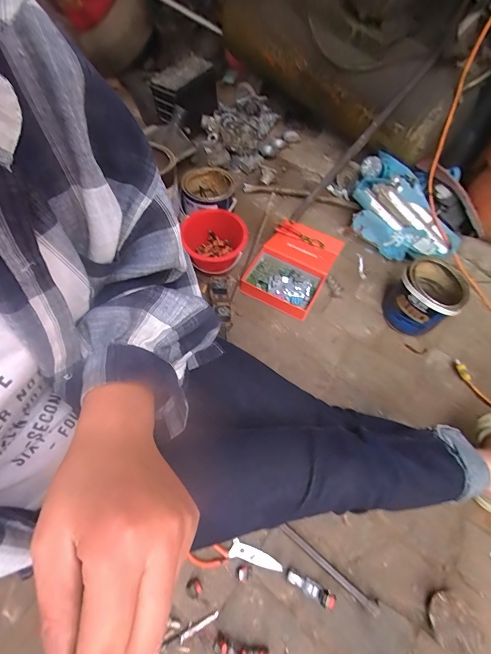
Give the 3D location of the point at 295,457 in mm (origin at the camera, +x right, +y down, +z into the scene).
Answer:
(71, 184, 457)

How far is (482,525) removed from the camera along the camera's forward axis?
2.243ft

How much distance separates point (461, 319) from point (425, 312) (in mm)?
163

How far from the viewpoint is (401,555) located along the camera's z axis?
65.9 centimetres

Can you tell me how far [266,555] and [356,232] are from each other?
923 mm

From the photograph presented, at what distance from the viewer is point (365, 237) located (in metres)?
1.047

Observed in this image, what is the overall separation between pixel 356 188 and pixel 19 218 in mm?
1045

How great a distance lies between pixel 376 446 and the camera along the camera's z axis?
0.496 m

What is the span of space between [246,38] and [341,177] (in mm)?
625

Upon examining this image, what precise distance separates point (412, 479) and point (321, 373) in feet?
1.260

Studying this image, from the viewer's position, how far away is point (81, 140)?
0.680 ft

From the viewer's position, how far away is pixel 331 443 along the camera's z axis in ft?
1.573

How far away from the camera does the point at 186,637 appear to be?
580mm

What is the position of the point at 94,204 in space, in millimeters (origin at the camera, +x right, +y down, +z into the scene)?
(-107, -87, 231)

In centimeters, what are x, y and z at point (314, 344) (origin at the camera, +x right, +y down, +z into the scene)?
(18.9, 4.8, 88.6)

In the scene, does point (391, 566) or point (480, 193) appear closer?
point (391, 566)

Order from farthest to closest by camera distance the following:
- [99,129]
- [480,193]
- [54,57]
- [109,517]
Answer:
1. [480,193]
2. [99,129]
3. [54,57]
4. [109,517]

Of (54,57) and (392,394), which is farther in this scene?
(392,394)

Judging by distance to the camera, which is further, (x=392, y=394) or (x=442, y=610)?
(x=392, y=394)

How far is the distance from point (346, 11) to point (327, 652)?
1460mm

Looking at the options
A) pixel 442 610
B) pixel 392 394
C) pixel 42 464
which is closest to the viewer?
pixel 42 464

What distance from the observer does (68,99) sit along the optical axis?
0.195 m

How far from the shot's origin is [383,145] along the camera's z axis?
1.064 meters
